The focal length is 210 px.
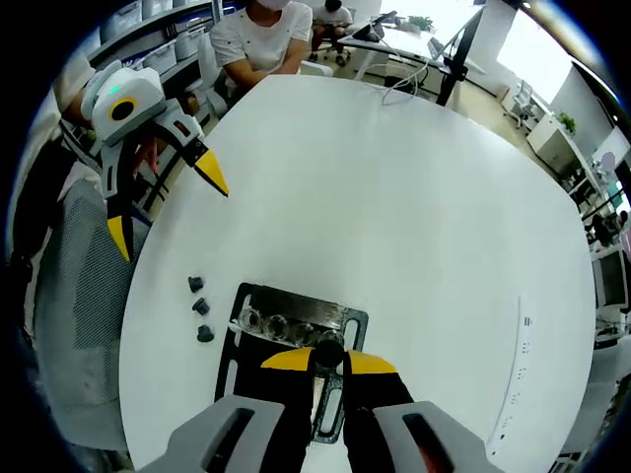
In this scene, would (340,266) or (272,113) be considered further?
(272,113)

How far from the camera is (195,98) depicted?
109.8cm

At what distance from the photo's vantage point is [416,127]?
32.3 cm

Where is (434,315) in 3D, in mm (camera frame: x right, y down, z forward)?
(122, 74, 202)

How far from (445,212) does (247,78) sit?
0.724m

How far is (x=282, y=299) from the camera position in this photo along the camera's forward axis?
165 mm

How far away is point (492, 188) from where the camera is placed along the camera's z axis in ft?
0.919

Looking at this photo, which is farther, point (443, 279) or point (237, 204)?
point (237, 204)

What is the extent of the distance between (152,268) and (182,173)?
157 millimetres

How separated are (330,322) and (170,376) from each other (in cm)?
21.1

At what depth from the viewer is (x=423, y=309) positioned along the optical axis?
20.4 centimetres

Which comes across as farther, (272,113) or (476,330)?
(272,113)

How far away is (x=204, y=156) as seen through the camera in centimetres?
16.0

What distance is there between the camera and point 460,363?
0.180 m

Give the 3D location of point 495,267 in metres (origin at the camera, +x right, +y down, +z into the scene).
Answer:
(0.243, 0.025, 0.224)

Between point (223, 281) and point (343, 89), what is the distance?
451mm

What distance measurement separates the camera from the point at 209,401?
0.520 feet
